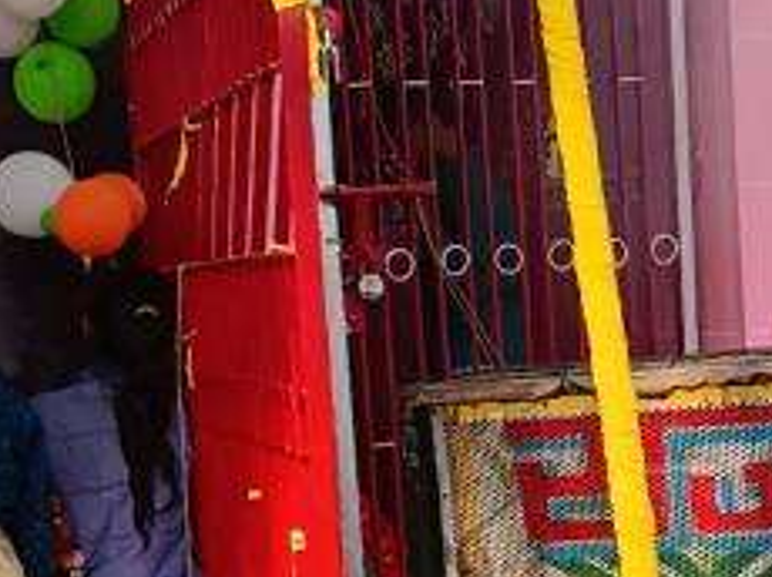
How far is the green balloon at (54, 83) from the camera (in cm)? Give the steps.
Endpoints: (53, 40), (53, 127)
True size ≈ 23.4 cm
Apparent size = 127 - 40 = 87 px
Focal length ≈ 2010 px
Depth = focal length * true size / apparent size = 2010 * 23.4 / 87 = 540.6 cm
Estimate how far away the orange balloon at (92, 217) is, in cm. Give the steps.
Endpoints: (51, 216), (146, 216)
True size ≈ 23.1 cm
Apparent size = 146 - 51 = 95 px
Depth = focal length * true size / apparent size = 2010 * 23.1 / 95 = 488.7 cm
